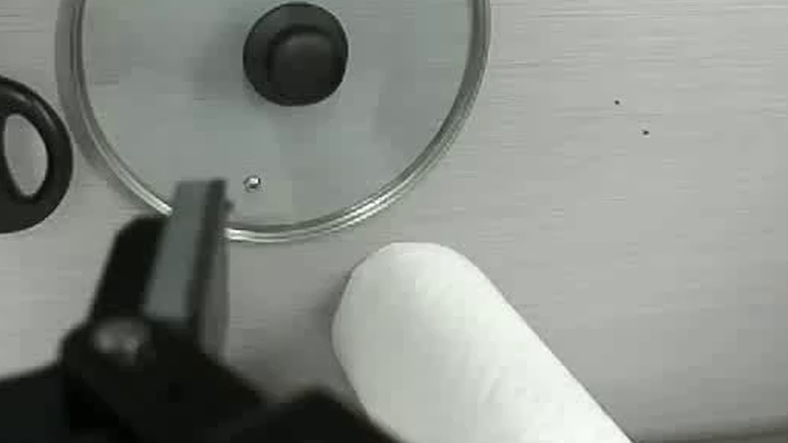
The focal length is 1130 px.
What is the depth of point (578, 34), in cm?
70.9
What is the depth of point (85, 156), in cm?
65.8
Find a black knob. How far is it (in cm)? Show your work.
Position in the image: (302, 62)
Endpoints: (295, 2), (295, 105)
Size in the image = 105 - 2 = 103 px
Real size ≈ 5.7 cm
Depth = focal length · real size / size in the image = 1130 · 5.7 / 103 = 62.5 cm
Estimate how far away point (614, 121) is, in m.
0.735
